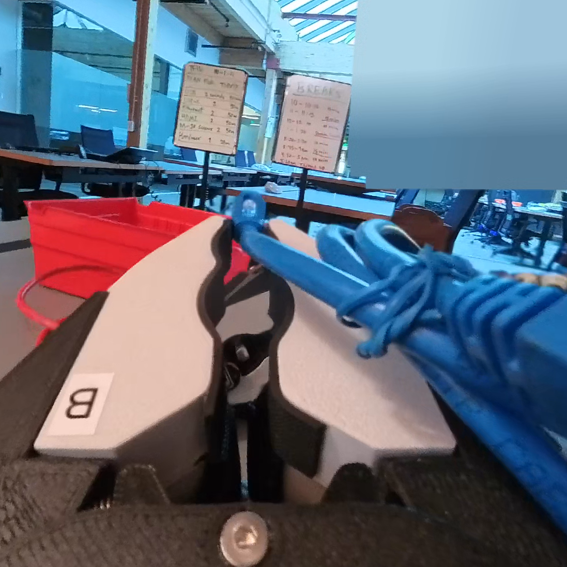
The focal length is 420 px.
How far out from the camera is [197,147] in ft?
5.16

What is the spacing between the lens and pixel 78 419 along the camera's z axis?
66 millimetres

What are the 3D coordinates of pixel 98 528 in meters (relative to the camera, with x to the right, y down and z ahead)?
(-0.023, 0.029, 0.051)

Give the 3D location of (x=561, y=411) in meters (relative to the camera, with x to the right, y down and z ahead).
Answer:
(0.032, 0.015, 0.054)

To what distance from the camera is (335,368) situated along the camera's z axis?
0.08 m

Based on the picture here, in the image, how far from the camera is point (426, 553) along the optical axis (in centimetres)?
5.2

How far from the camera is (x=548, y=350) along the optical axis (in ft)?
0.17

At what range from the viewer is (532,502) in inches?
2.45

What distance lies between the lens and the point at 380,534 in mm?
53

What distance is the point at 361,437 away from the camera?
0.223 ft

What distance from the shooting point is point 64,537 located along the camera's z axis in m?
0.05
